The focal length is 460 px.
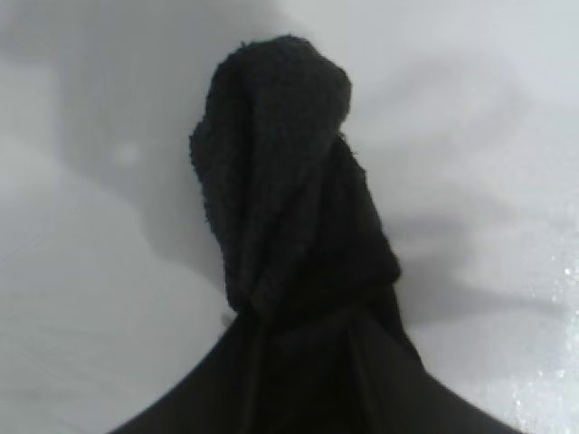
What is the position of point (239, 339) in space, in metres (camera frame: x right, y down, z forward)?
(-0.011, 0.026, 0.092)

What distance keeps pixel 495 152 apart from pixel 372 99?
0.119 feet

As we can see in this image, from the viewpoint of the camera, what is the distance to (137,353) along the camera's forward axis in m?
0.145

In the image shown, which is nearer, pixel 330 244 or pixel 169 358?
pixel 330 244

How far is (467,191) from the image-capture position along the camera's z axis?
0.419ft

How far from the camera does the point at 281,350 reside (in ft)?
0.329

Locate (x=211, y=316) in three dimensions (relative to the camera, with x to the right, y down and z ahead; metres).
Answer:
(-0.025, 0.033, 0.141)

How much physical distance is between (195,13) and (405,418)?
11.6 centimetres

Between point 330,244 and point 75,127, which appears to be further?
point 75,127

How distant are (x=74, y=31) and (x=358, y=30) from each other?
8.3 cm

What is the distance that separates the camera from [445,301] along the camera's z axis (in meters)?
0.130

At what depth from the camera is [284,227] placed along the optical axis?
0.103 metres

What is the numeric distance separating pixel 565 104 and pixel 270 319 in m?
0.095

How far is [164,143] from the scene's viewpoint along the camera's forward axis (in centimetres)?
13.8

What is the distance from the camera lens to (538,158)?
0.125 meters

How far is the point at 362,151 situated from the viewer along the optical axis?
13.1 cm

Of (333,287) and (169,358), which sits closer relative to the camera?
(333,287)

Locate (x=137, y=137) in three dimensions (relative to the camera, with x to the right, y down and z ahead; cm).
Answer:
(-4.6, -2.1, 13.8)

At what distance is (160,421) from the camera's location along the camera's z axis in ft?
0.218

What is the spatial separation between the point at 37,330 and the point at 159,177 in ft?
0.210

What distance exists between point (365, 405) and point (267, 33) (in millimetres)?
101
